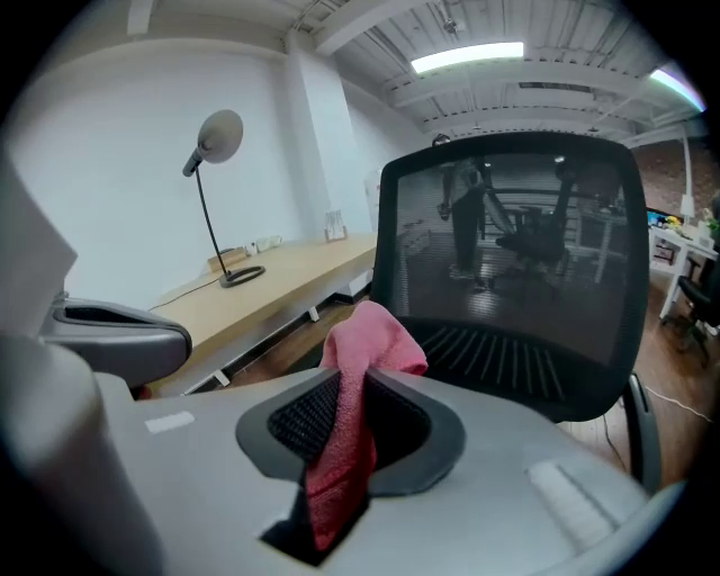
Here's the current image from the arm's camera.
How far away from the viewer does the point at (315, 296) sit?
About 15.5 in.

Give me the depth of the point at (386, 224).
12.9 in, roughly.

how far away is the point at (491, 329) from the camera in this shot
The depth is 9.0 in.

Which one is closer up, the point at (285, 228) or the point at (359, 281)?
The point at (285, 228), it seems.

